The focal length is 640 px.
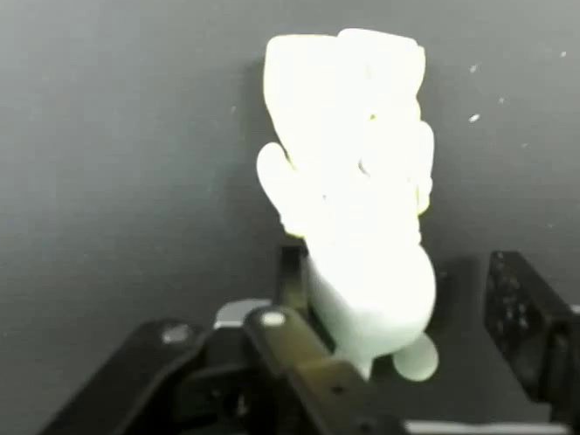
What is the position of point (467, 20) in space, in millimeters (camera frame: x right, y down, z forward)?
(46, -52, 168)

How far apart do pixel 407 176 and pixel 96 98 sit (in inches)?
3.24

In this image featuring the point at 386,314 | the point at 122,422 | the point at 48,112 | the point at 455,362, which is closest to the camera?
the point at 122,422

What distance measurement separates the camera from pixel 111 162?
170 mm

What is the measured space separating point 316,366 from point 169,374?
0.025 m

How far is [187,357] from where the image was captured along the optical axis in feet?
0.364

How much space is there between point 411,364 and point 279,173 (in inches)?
2.72

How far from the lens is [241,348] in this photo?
124 millimetres

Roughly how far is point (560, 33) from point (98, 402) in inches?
5.74

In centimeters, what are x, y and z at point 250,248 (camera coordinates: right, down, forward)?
(-1.1, 0.9, 17.6)

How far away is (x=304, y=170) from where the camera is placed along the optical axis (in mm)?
155

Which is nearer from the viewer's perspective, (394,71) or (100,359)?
(394,71)

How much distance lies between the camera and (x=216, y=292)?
17.8 centimetres

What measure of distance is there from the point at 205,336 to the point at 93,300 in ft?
0.231

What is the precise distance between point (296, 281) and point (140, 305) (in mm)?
55

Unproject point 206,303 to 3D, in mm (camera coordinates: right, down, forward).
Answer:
(-23, 24, 179)

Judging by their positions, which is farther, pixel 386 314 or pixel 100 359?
pixel 100 359

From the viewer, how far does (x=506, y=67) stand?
0.171m

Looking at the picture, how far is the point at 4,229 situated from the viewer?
6.76 inches

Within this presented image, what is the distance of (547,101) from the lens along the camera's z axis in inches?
6.82

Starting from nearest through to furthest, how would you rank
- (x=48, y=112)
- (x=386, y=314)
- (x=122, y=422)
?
1. (x=122, y=422)
2. (x=386, y=314)
3. (x=48, y=112)

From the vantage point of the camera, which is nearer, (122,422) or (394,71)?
(122,422)

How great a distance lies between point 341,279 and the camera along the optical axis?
146 mm
